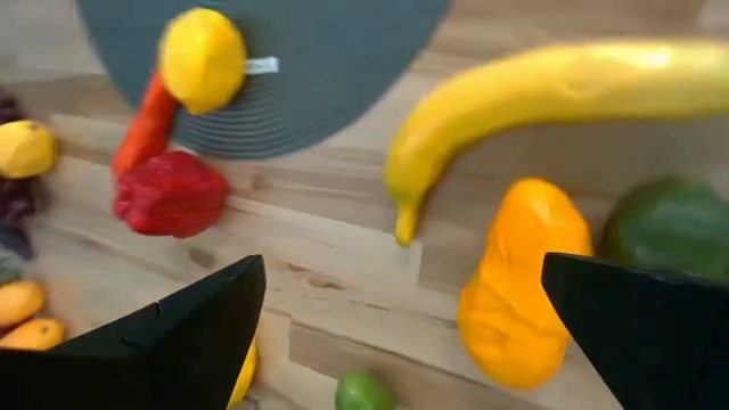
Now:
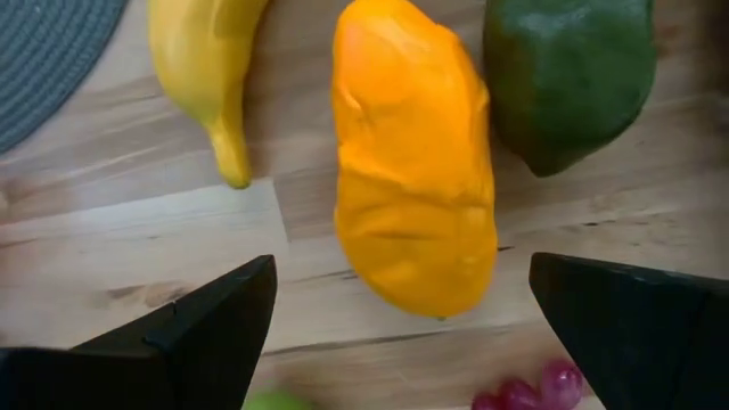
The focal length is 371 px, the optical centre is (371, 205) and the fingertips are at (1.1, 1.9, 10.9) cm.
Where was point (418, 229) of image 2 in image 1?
[513, 335]
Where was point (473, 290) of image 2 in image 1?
[533, 383]
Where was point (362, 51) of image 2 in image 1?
[520, 220]
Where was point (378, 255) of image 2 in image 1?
[480, 335]
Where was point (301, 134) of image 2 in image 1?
[453, 225]
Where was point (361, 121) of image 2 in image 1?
[504, 261]
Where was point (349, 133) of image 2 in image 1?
[493, 263]
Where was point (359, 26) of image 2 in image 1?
[523, 202]
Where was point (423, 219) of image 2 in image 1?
[518, 331]
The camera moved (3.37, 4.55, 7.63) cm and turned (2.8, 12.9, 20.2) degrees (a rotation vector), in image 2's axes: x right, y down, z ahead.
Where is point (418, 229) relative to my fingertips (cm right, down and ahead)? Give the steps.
In image 1: (513, 335)
Lens distortion: small
Without the rotation = (513, 335) rotated by (-2.8, -12.9, -20.2) degrees = (463, 305)
Shift in y = 305 - 229 = 76 px
Pixels from centre = 305 - 205 = 100 px
Depth = (focal length * move down - pixels from centre * move ahead) / shift = (371 * 4.55 - 100 * 7.63) / 76 = (1688.05 - 763) / 76 = 925.05 / 76 = 12.2 cm
Right of the camera = (x - centre x) * depth / focal length = (418 - 371) * 12.2 / 371 = 1.5 cm
Down from the camera = (y - centre y) * depth / focal length = (229 - 205) * 12.2 / 371 = 0.8 cm
From the fingertips = (right, down, depth) - fingertips = (1.5, 0.8, 12.2) - (1.1, 1.9, 10.9) = (0.4, -1.1, 1.3) cm
Between the fingers? no
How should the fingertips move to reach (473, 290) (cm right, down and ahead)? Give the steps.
In image 1: (533, 383)
Lens distortion: small
Without the rotation = (533, 383) rotated by (-2.8, -12.9, -20.2) degrees = (494, 340)
Shift in y = 340 - 290 = 50 px
Pixels from centre = 340 - 205 = 135 px
Depth = (focal length * move down - pixels from centre * move ahead) / shift = (371 * 4.55 - 135 * 7.63) / 50 = (1688.05 - 1030.05) / 50 = 658 / 50 = 13.2 cm
Right of the camera = (x - centre x) * depth / focal length = (473 - 371) * 13.2 / 371 = 3.6 cm
Down from the camera = (y - centre y) * depth / focal length = (290 - 205) * 13.2 / 371 = 3.0 cm
From the fingertips = (right, down, depth) - fingertips = (3.6, 3.0, 13.2) - (1.1, 1.9, 10.9) = (2.5, 1.1, 2.3) cm
Between the fingers? no
